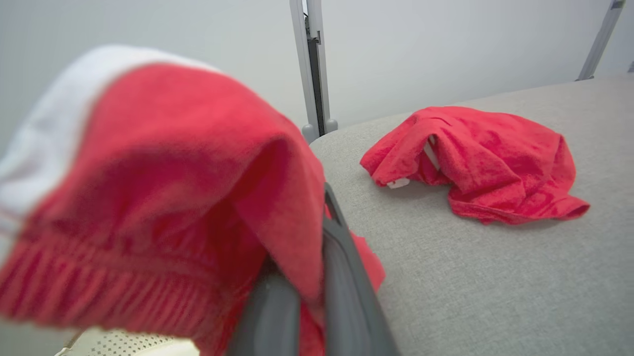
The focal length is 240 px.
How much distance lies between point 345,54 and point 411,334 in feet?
2.216

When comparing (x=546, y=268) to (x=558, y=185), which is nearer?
(x=546, y=268)

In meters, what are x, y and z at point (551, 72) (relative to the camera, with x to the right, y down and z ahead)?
(0.916, -0.407, 0.872)

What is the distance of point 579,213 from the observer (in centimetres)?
23.0

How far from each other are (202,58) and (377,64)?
1.585 ft

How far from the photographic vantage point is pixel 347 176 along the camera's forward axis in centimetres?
35.9

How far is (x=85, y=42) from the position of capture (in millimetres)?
515

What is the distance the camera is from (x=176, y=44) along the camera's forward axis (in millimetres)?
564

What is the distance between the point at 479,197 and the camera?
246mm

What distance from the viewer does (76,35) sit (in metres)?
0.502

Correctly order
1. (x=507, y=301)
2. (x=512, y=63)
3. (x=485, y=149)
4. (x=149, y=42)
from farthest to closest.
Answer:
(x=512, y=63) → (x=149, y=42) → (x=485, y=149) → (x=507, y=301)

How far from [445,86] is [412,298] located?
812 millimetres

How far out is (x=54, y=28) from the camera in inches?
19.01

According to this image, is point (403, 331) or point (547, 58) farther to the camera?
point (547, 58)

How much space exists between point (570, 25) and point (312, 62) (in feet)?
3.080

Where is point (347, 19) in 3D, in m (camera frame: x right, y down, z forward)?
(0.088, -0.415, 0.621)

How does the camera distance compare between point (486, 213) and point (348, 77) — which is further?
point (348, 77)

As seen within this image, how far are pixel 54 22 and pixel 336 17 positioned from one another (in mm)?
640

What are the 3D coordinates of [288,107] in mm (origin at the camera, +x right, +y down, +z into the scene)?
(-79, -210, 723)

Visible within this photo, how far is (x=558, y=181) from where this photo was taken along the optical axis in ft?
0.817

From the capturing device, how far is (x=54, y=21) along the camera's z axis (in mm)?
476

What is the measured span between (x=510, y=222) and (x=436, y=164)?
90 millimetres

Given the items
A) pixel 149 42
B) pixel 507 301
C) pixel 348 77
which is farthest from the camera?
pixel 348 77
